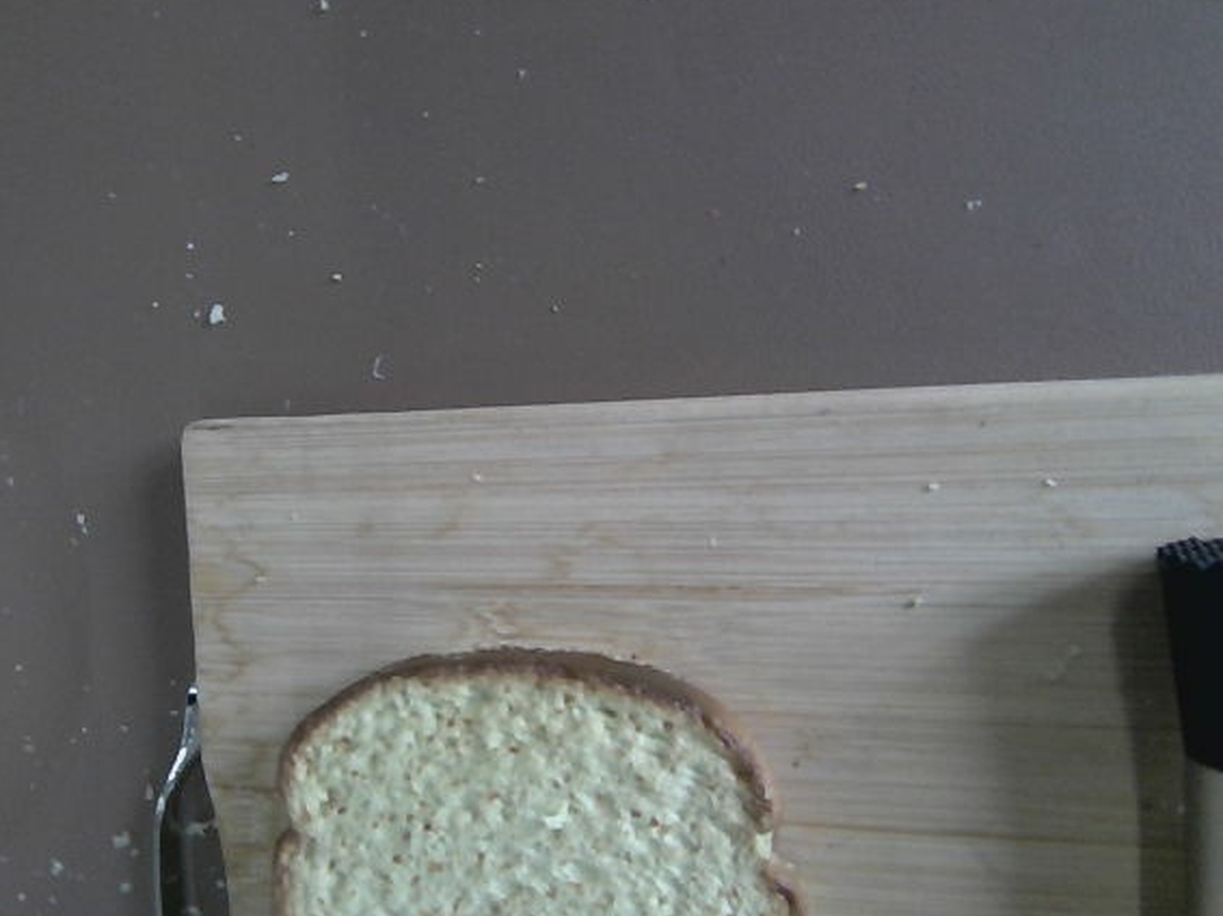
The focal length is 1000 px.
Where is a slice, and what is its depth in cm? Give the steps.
Position in the image: (528, 826)
Edges: (292, 827), (772, 827)
Apparent size = 772 − 292 = 480 px
Actual size ≈ 9.9 cm
Distance = focal length × actual size / apparent size = 1000 × 9.9 / 480 = 20.6 cm
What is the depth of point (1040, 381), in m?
0.19
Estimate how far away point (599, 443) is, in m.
0.21
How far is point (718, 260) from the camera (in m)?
0.22
